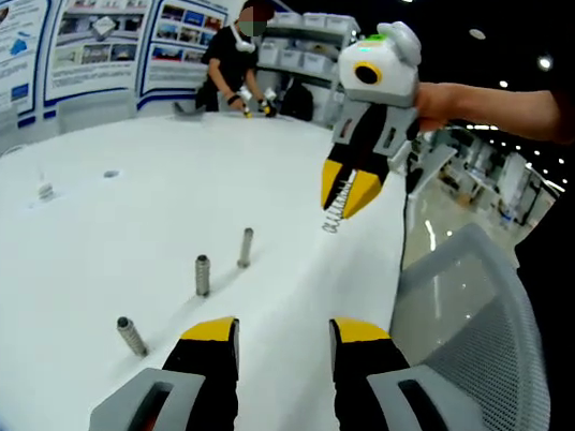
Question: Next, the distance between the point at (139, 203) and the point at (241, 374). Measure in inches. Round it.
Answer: 13in

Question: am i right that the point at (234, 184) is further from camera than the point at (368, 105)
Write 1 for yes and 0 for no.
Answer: 1

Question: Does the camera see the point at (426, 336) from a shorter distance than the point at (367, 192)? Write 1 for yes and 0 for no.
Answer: 0

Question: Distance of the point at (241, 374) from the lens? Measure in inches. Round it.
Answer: 7in

